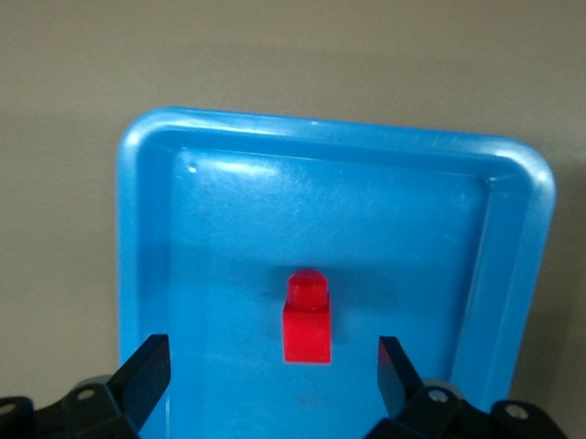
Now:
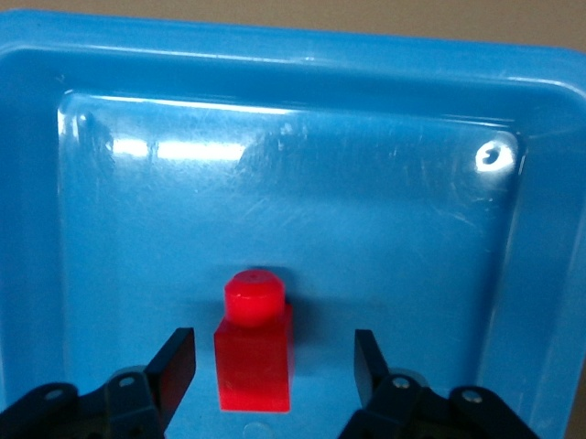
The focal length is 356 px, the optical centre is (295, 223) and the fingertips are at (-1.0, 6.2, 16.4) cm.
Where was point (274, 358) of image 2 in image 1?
[320, 330]
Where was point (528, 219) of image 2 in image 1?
[492, 238]
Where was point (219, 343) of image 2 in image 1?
[285, 317]
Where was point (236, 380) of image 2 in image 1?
[295, 342]
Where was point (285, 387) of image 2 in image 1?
[327, 347]
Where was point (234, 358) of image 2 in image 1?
[294, 328]
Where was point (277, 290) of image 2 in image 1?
[323, 284]
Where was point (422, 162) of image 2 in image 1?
[420, 198]
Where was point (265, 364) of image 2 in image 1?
[314, 333]
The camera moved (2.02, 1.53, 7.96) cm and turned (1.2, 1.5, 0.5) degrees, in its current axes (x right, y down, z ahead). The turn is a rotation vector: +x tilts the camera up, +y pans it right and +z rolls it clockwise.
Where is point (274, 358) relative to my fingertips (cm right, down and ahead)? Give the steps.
In image 1: (320, 330)
Lens distortion: small
With the camera's turn undone = (320, 330) rotated by (-1.2, -1.5, -0.5) degrees = (312, 338)
Disparity in x = 312 - 274 = 38 px
Pixels from centre = 312 - 295 = 17 px
Depth = (focal length * move right - pixels from centre * move ahead) / disparity = (356 * 2.02 - 17 * 7.96) / 38 = (719.12 - 135.32) / 38 = 583.8 / 38 = 15.4 cm
Right of the camera = (x - centre x) * depth / focal length = (274 - 295) * 15.4 / 356 = -0.9 cm
Down from the camera = (y - centre y) * depth / focal length = (358 - 223) * 15.4 / 356 = 5.8 cm
From the fingertips = (right, down, depth) - fingertips = (-0.9, 5.8, 15.4) - (-1.0, 6.2, 16.4) = (0.1, -0.4, -1.0) cm
If I closed now, would that point be between the fingertips? yes
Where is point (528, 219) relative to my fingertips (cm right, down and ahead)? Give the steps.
In image 1: (492, 238)
Lens distortion: small
With the camera's turn undone = (492, 238) rotated by (-1.2, -1.5, -0.5) degrees = (480, 244)
Disparity in x = 480 - 528 = -48 px
Pixels from centre = 480 - 295 = 185 px
Depth = (focal length * move right - pixels from centre * move ahead) / disparity = (356 * 2.02 - 185 * 7.96) / (-48) = (719.12 - 1472.6) / (-48) = -753.48 / (-48) = 15.7 cm
Right of the camera = (x - centre x) * depth / focal length = (528 - 295) * 15.7 / 356 = 10.3 cm
Down from the camera = (y - centre y) * depth / focal length = (219 - 223) * 15.7 / 356 = -0.2 cm
From the fingertips = (right, down, depth) - fingertips = (10.3, -0.2, 15.7) - (-1.0, 6.2, 16.4) = (11.3, -6.4, -0.7) cm
If I closed now, would that point be between the fingertips? no
